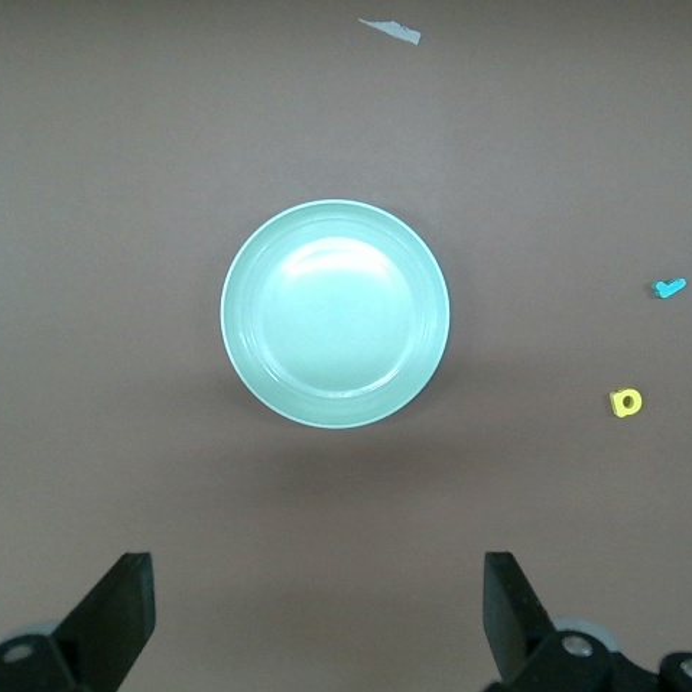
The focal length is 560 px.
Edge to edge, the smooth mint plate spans 19.6 cm.
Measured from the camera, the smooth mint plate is 50.1 cm away.
